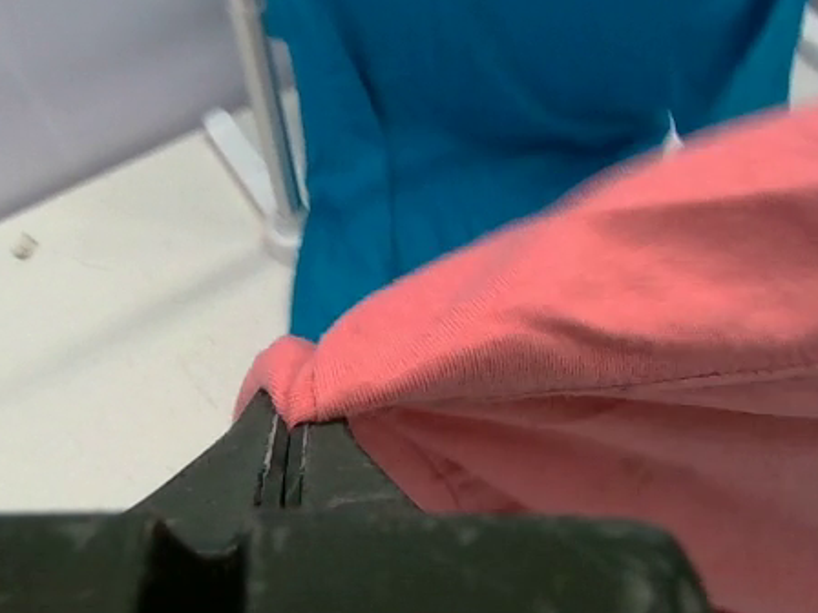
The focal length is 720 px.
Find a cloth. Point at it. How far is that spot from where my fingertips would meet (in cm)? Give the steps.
Where the fingertips would meet: pixel (301, 392), depth ≈ 14.9 cm
Cloth: pixel (501, 31), depth ≈ 57.4 cm
Forward = object depth − fingertip depth = 57.4 − 14.9 = 42.5 cm
Right of the fingertips ≈ 14.5 cm
Down from the fingertips ≈ -24.2 cm
Total distance = √(forward² + right² + down²) = √(42.5² + 14.5² + (-24.2)²) = 51.0 cm
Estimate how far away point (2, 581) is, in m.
0.033
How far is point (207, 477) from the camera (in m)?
0.092
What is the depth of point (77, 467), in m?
0.596
